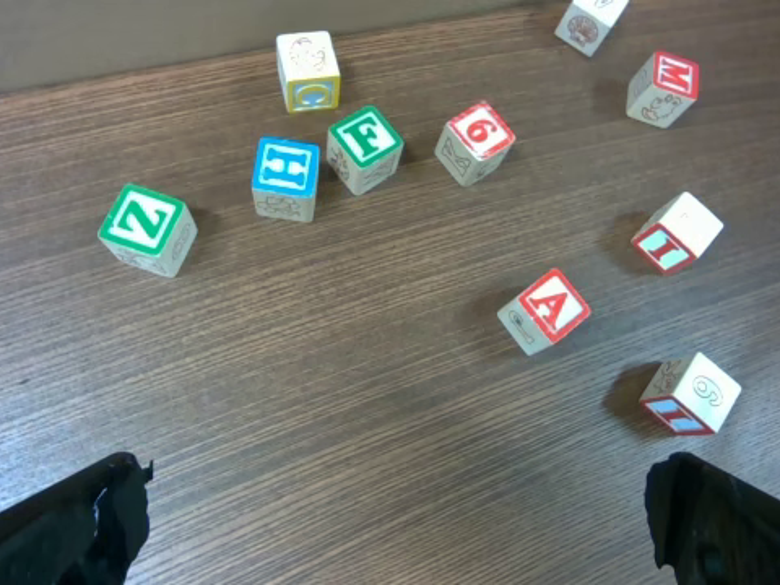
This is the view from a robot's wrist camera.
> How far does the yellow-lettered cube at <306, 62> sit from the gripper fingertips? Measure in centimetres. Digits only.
25.5
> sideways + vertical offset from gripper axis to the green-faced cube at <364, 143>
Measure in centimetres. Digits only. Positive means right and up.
-2.2, 2.1
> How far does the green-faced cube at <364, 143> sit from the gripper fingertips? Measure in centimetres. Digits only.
21.3
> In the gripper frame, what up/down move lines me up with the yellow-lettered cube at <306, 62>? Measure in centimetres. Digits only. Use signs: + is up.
5.9
